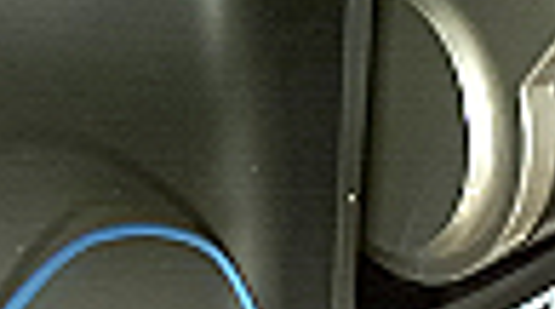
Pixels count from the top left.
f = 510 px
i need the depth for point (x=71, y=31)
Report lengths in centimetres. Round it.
17 cm

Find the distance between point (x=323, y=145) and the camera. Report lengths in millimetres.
185 mm

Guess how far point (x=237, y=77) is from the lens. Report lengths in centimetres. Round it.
19 cm

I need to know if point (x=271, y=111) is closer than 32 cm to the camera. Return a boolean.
true

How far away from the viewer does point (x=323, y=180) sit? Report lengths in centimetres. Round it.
19 cm

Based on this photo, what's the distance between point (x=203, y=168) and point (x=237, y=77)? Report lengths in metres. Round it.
0.04 m

